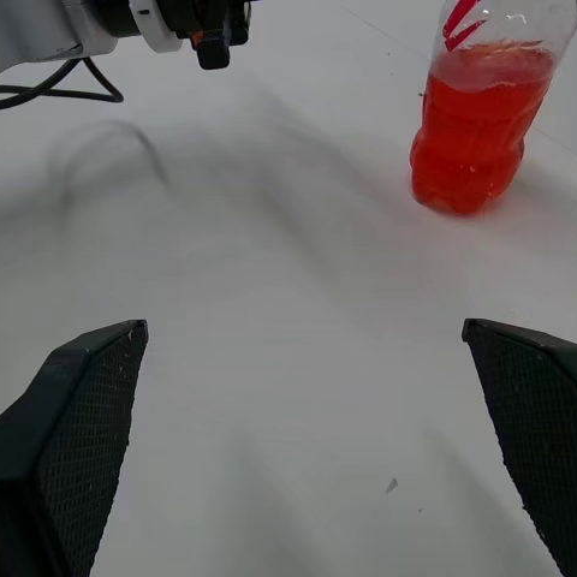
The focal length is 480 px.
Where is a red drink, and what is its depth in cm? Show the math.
Pixel: (476, 134)
Edges: (426, 87), (537, 112)
Apparent size = √((537 − 426)² + (112 − 87)²) = 114 px
Real size ≈ 5.4 cm
Distance from the camera = focal length × real size ÷ apparent size = 480 × 5.4 ÷ 114 = 22.7 cm
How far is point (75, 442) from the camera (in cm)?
6.7
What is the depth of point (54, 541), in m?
0.061
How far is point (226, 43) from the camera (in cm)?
22.6
